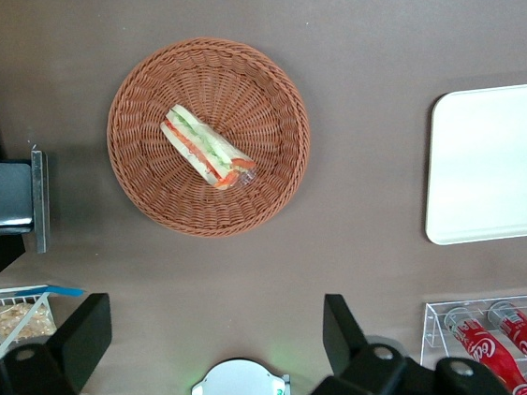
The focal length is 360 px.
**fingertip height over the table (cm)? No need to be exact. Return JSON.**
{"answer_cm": 44}

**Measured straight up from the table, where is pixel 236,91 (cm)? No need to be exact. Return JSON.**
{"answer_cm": 2}

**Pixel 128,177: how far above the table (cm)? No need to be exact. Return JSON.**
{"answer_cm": 5}

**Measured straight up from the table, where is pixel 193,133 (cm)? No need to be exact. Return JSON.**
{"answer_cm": 8}

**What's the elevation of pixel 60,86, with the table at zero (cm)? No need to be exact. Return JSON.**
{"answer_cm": 0}

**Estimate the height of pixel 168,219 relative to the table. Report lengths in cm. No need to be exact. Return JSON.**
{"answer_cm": 5}

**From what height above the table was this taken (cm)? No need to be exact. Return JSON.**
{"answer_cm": 58}

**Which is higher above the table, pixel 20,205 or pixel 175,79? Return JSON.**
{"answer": "pixel 20,205"}

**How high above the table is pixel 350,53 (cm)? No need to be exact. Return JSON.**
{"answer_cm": 0}

